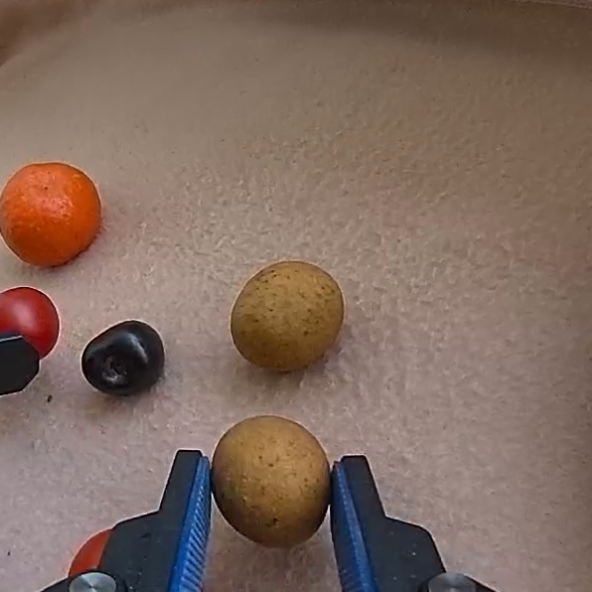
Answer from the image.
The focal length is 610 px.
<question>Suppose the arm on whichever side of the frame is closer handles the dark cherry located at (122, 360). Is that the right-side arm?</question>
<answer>no</answer>
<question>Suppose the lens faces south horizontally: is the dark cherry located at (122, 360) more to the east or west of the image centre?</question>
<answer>east</answer>
